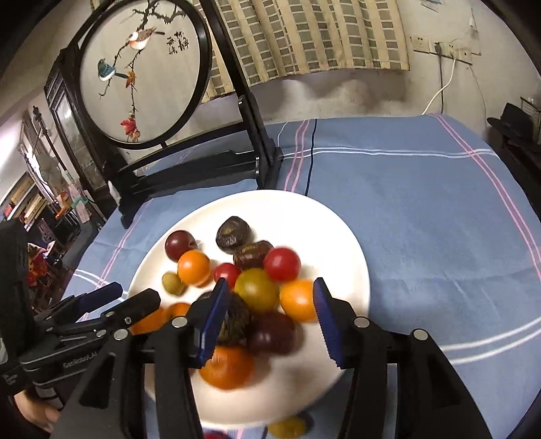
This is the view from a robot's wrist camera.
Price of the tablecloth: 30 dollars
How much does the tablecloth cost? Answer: 30 dollars
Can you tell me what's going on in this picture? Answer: A black gripper is positioned over a white dish of colourful fruit-like items on a table with a blue striped cloth, with a round decorative screen in a black frame behind it.
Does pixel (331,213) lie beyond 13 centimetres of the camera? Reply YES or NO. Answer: YES
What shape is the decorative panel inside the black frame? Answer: Round
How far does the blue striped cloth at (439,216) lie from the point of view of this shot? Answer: About 18.9 centimetres.
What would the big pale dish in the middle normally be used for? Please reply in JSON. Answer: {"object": "dish", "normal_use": "holding or serving food"}
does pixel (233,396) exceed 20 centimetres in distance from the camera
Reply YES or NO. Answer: NO
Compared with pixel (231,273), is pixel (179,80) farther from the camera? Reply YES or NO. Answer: YES
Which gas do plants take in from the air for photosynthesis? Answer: Carbon dioxide
